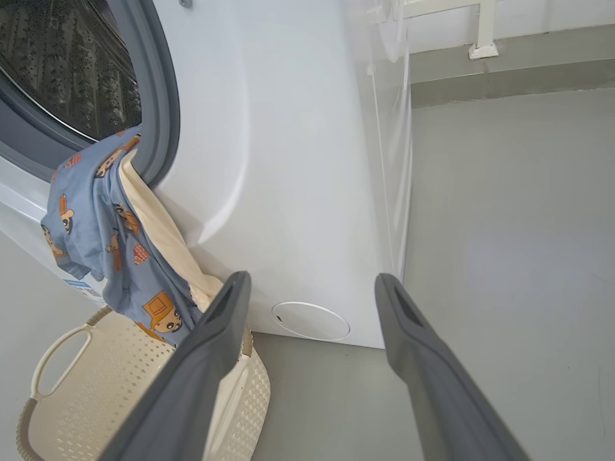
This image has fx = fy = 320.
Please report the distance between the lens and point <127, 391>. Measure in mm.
502 mm

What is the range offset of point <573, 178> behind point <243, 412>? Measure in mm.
204 mm

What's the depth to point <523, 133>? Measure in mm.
673 mm

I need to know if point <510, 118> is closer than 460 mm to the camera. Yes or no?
no

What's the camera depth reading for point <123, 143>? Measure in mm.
347 mm

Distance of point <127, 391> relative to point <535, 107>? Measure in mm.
1009 mm

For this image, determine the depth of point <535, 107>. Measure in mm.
717 mm

